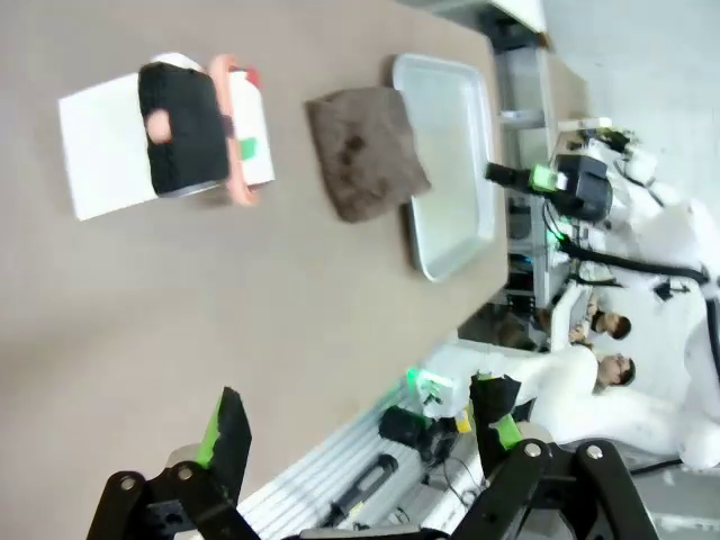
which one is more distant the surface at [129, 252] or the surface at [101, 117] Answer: the surface at [129, 252]
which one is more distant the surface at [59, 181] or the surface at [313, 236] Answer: the surface at [313, 236]
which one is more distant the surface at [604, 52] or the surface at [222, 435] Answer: the surface at [604, 52]
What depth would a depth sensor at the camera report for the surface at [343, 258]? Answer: about 51.5 centimetres
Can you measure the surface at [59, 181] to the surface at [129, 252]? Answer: about 8.9 centimetres
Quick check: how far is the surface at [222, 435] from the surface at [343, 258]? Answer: about 40.9 centimetres
